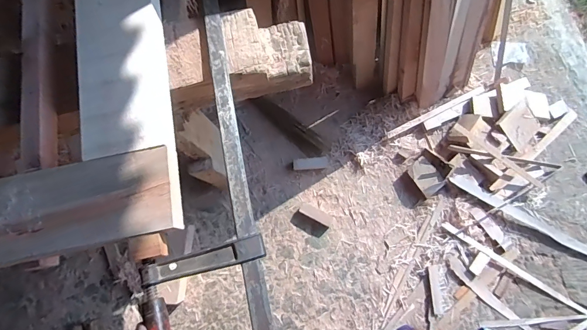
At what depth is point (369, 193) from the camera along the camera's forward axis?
1.23 metres

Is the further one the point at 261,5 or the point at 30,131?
the point at 261,5

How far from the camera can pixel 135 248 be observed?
0.48m

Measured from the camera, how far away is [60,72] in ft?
2.11

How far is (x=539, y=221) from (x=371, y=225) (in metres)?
0.56

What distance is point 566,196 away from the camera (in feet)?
3.79

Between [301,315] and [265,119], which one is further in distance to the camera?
[265,119]

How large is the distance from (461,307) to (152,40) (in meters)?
1.13

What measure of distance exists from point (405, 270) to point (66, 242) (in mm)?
957

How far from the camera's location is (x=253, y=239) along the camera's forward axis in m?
0.52

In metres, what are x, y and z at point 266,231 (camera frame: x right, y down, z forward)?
(-0.087, 0.222, 1.221)

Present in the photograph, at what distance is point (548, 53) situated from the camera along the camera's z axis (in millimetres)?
1296

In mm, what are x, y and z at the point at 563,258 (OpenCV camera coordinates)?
(873, 300, 1116)

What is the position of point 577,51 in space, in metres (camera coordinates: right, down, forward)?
(1.105, -0.440, 1.324)

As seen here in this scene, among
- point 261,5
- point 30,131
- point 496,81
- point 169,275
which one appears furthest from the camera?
point 496,81

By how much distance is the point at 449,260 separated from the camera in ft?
3.73

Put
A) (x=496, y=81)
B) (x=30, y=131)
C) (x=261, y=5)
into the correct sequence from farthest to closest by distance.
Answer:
(x=496, y=81), (x=261, y=5), (x=30, y=131)

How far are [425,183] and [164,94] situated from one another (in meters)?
0.92

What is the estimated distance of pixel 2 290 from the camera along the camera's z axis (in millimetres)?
1226

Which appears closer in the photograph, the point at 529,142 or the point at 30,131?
the point at 30,131

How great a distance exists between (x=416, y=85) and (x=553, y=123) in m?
0.53

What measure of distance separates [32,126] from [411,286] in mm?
1053

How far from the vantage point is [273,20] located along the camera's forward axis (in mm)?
1182
